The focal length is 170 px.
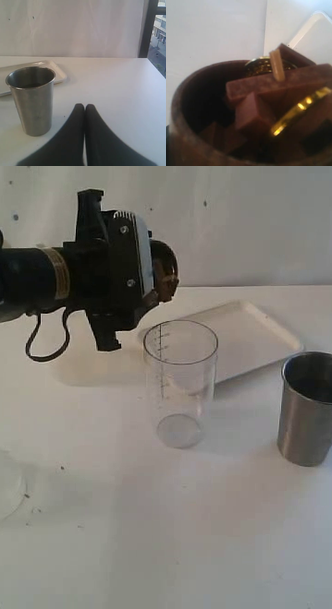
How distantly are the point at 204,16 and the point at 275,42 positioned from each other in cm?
21.6

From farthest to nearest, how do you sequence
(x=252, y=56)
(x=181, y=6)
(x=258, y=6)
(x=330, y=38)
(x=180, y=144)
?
(x=258, y=6)
(x=252, y=56)
(x=181, y=6)
(x=330, y=38)
(x=180, y=144)

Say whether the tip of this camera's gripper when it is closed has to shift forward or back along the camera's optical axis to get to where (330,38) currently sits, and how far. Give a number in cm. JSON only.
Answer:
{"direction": "forward", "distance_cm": 20.3}

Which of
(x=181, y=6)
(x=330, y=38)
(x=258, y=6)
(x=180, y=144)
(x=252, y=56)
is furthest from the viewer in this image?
(x=258, y=6)

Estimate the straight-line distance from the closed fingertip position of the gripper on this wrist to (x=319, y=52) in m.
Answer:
0.275

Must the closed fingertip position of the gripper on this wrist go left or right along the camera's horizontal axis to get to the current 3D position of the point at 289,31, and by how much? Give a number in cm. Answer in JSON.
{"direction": "right", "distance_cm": 10.8}

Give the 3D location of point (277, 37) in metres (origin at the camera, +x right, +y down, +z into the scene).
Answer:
(0.083, -0.134, 0.497)

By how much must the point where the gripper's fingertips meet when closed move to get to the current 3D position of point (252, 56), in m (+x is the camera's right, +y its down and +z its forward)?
(0.013, -0.111, 0.408)

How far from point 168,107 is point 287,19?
0.376 meters

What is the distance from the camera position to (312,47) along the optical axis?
1.175ft

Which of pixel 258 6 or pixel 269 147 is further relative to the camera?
pixel 258 6

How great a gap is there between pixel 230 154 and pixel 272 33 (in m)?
0.504

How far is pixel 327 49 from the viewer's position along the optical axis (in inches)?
12.74

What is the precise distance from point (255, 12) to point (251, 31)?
78mm

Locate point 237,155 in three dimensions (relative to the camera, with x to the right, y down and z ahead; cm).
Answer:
(-0.5, 2.8, 6.8)

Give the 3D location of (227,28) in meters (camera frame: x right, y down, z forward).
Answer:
(-0.065, -0.162, 0.502)

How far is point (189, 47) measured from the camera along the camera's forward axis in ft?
1.412

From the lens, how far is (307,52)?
0.369m

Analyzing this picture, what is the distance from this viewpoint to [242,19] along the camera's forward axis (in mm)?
539

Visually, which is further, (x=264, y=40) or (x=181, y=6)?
(x=264, y=40)

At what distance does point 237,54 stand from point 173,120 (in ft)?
1.461

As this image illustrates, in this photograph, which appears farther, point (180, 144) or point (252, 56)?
point (252, 56)

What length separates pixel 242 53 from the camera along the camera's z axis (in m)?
0.510

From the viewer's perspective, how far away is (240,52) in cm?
50.7

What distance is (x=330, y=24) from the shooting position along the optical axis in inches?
13.14

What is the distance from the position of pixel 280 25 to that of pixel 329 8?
0.166 m

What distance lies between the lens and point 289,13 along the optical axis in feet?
1.538
